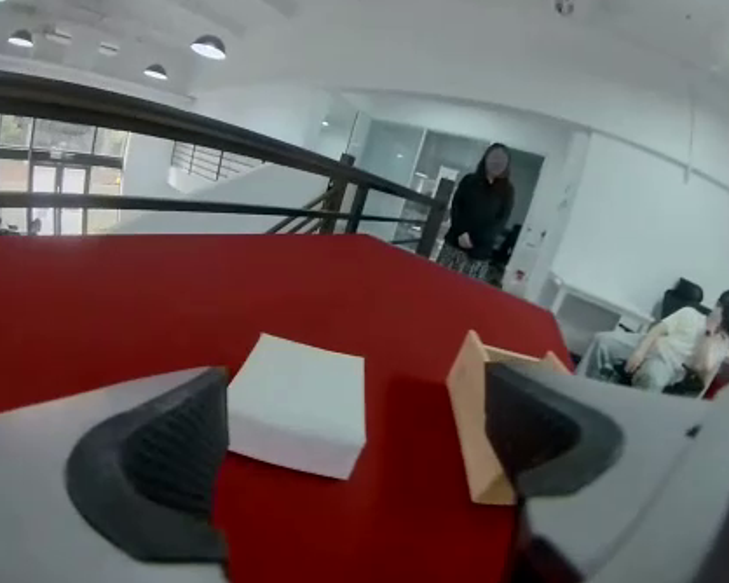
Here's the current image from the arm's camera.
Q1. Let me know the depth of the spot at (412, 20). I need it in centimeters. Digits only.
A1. 219.4

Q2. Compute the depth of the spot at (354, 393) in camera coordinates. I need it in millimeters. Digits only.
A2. 219

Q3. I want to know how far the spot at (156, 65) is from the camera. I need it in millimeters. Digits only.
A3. 3344

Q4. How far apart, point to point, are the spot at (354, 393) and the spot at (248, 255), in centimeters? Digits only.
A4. 47.0

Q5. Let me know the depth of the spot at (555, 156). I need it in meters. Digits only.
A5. 3.245

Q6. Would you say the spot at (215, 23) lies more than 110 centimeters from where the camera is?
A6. Yes.

